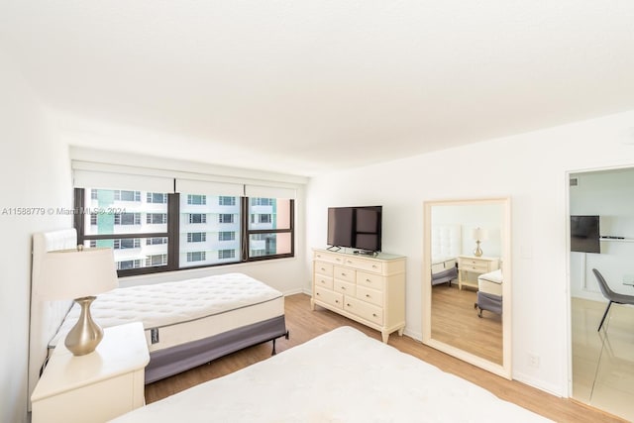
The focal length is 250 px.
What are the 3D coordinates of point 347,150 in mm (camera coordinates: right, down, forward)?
(365, -742, 3066)

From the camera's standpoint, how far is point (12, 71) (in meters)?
1.35

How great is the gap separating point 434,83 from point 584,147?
1635 mm

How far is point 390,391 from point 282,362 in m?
0.68

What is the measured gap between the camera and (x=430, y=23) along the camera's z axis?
1.05 m

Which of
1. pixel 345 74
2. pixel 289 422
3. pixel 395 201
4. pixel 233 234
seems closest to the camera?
pixel 289 422

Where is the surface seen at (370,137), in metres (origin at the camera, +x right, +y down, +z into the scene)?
(0.55, -0.75, 2.57)

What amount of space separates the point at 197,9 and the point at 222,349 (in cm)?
269

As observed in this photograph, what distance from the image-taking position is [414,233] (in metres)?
3.32

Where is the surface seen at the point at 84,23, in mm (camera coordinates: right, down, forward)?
(-958, -776, 1047)

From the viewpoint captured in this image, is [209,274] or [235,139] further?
[209,274]

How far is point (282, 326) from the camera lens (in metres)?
2.97

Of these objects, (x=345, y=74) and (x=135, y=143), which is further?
(x=135, y=143)

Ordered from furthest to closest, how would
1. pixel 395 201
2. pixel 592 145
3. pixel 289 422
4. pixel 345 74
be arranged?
pixel 395 201
pixel 592 145
pixel 345 74
pixel 289 422

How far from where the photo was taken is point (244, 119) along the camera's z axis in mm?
2123

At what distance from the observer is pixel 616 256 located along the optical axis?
4.19 meters

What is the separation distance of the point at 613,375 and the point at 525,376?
2.72 feet

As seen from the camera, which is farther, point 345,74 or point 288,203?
point 288,203

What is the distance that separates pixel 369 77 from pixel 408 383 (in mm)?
1738

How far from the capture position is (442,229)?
11.1 ft

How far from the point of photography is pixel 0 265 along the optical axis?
1.19 m

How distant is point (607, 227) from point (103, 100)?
22.6 ft

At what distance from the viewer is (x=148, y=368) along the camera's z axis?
7.02 feet
